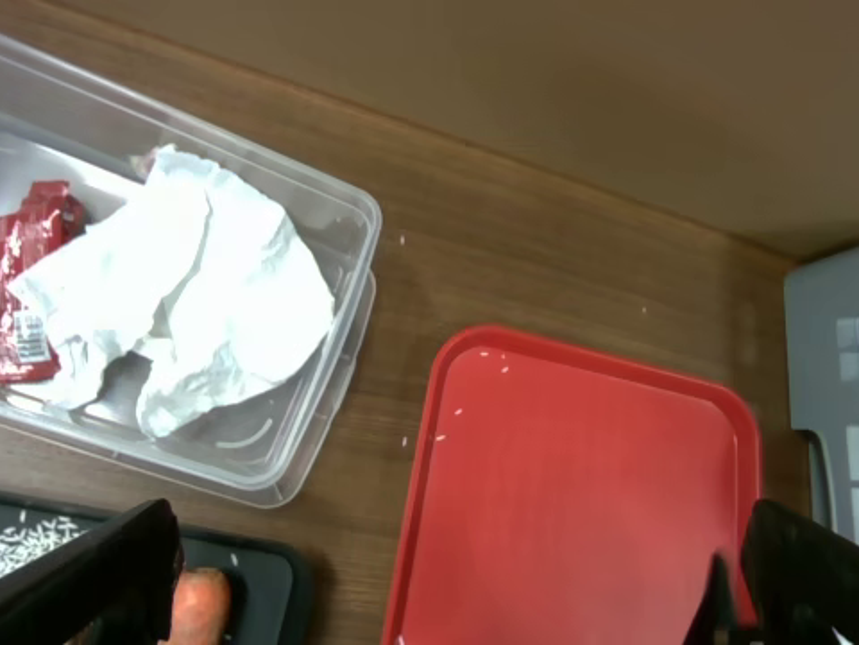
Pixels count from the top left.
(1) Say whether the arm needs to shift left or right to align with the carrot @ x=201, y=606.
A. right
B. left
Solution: B
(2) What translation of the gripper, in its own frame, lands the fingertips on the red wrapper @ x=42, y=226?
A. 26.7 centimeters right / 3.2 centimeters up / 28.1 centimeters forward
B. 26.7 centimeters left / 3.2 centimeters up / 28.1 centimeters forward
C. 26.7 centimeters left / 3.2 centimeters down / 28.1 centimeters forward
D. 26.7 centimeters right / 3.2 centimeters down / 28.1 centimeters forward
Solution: C
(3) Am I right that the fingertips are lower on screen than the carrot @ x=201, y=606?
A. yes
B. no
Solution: B
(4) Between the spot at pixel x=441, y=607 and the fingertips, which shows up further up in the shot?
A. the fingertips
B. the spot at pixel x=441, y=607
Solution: A
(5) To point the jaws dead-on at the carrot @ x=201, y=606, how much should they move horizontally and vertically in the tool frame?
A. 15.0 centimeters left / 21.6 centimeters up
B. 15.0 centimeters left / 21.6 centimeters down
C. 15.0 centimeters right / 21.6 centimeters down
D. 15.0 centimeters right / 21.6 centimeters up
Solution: B
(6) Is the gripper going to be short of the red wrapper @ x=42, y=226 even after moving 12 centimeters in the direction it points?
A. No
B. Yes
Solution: B
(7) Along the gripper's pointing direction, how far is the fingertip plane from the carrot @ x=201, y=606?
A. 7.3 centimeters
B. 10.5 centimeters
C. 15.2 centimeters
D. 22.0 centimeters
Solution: C
